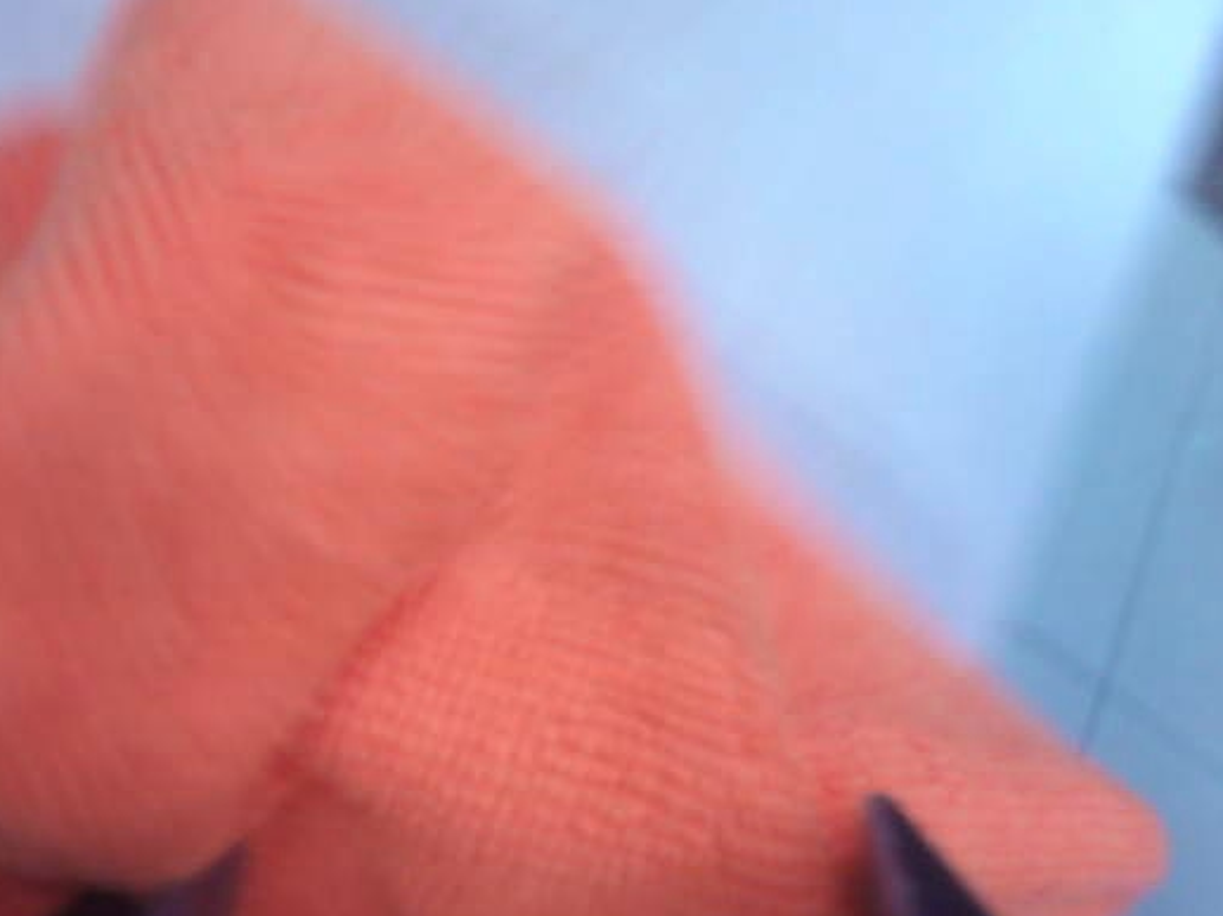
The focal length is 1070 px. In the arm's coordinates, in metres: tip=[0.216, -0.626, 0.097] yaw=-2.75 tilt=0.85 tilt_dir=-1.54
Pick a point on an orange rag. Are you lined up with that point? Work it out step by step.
Orange rag: pixel (464, 590)
Going straight down, the gripper lands at: (536, 805)
Offset right in the picture ≈ -0.006 m
Offset up in the picture ≈ 0.019 m
Picture right, in the arm's axes = (cos(yaw), sin(yaw)) = (cos(-2.75), sin(-2.75)) = (-0.924, -0.382)
Picture up, in the arm's axes = (-sin(yaw), cos(yaw)) = (0.382, -0.924)
Move = offset right · picture right + offset up · picture up = -0.006 · (-0.924, -0.382) + 0.019 · (0.382, -0.924) = (0.013, -0.015) m
New position = tip + move = (0.216, -0.626) + (0.013, -0.015) = (0.229, -0.641) m
Length of the move = √(0.013² + (-0.015)²) = 0.01985 m
Lined up (within 0.02 m)? 0.01985 < 0.02, so yes
